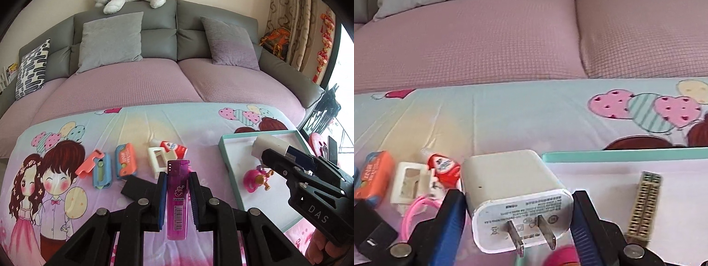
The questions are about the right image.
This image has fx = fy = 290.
Seen from the camera, of the white charger seen at (515,193) and the cartoon-print tabletop seen at (508,114) the further one is the cartoon-print tabletop.
The true width of the white charger seen at (515,193) is 4 centimetres.
A string stretched from the white charger seen at (515,193) to the cartoon-print tabletop seen at (508,114) would measure 25 centimetres.
